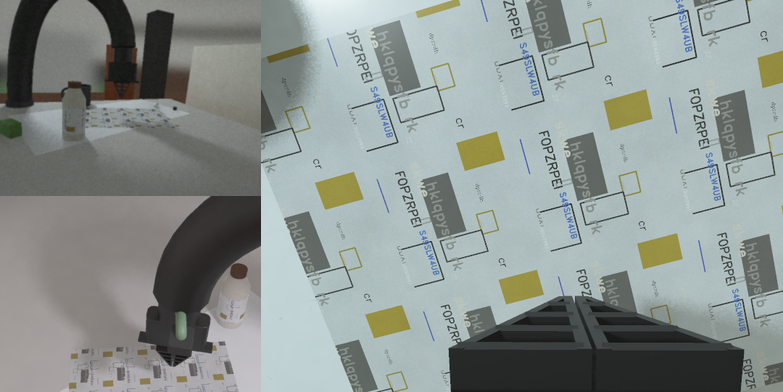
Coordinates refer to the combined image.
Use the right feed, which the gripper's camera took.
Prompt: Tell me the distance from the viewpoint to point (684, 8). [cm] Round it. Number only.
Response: 19

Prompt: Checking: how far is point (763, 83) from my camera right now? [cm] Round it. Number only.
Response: 19

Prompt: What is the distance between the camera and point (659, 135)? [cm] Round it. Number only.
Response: 20

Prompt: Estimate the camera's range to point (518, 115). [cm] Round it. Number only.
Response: 19

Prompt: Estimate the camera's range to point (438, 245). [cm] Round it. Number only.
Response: 21

